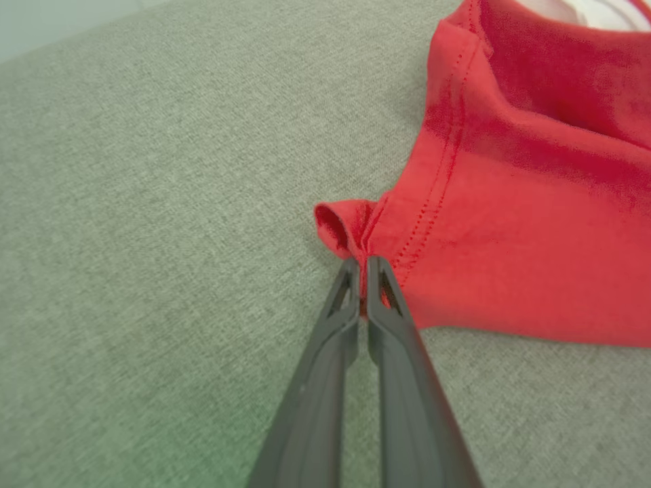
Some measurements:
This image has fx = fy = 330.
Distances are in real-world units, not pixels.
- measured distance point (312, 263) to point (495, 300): 62 millimetres.
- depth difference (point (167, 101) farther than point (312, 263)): 35 millimetres.
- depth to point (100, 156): 133 millimetres.
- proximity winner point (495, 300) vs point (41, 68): Point (495, 300).
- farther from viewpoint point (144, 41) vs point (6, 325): Point (144, 41).
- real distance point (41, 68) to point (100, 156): 81 millimetres.
